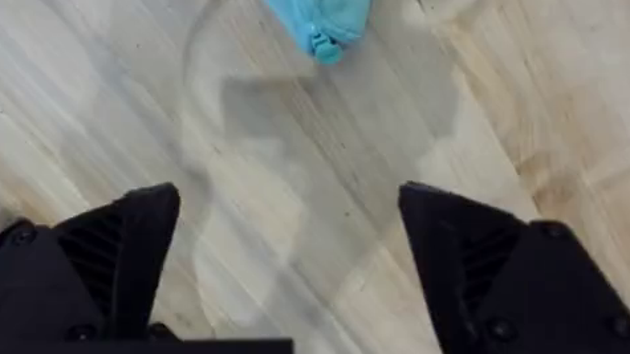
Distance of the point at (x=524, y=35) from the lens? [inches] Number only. 15.5
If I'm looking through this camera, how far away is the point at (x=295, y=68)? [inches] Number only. 15.8
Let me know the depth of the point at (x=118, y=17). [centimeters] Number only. 37.9
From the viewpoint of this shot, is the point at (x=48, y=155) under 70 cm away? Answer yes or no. yes
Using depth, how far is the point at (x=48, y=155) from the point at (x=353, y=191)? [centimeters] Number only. 28.1
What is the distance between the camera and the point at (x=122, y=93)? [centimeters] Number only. 40.6
